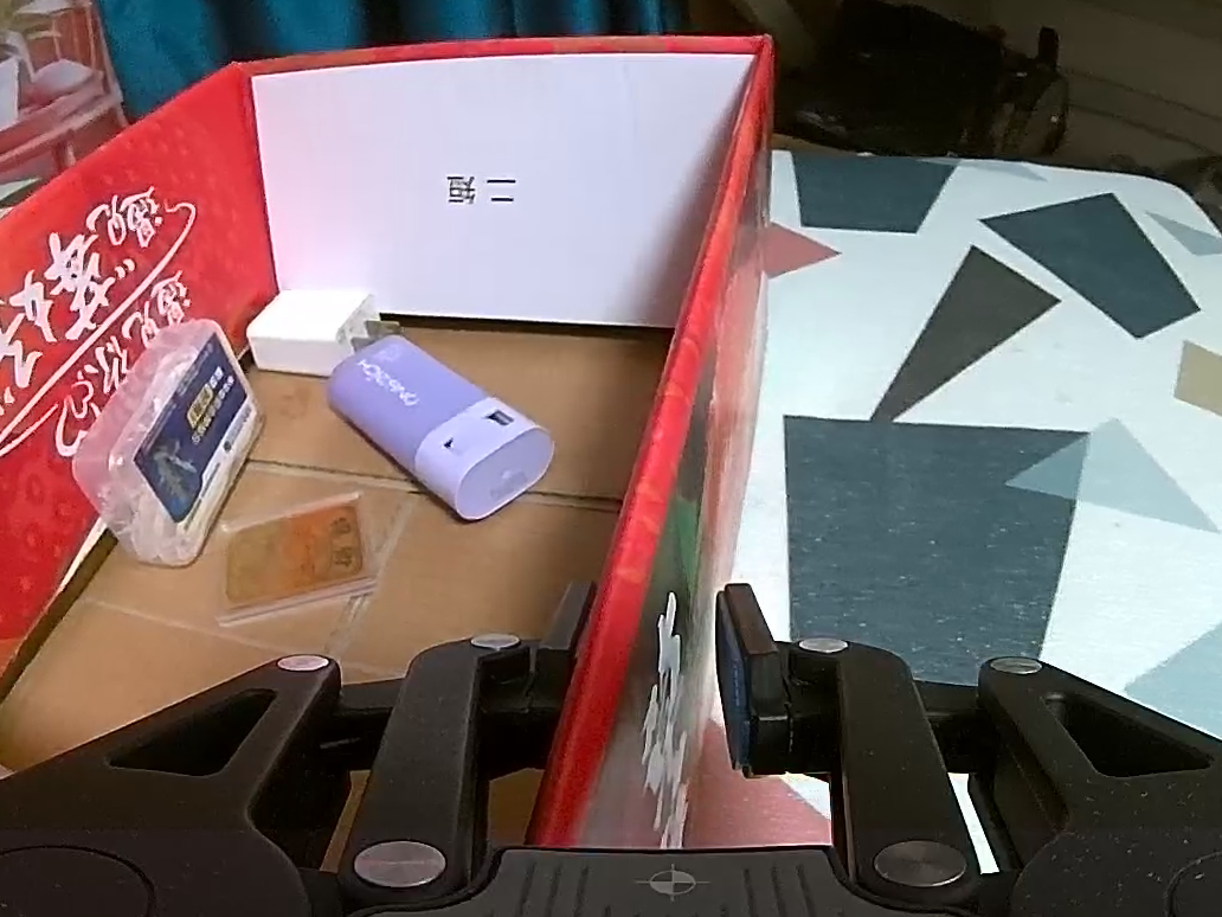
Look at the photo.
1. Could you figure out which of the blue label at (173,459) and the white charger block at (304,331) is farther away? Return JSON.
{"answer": "white charger block"}
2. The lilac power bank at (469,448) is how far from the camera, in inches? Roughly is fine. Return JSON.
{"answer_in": 10}
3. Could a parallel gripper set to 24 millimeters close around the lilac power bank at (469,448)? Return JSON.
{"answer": false}
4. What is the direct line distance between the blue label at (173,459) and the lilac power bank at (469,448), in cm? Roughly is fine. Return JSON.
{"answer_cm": 10}
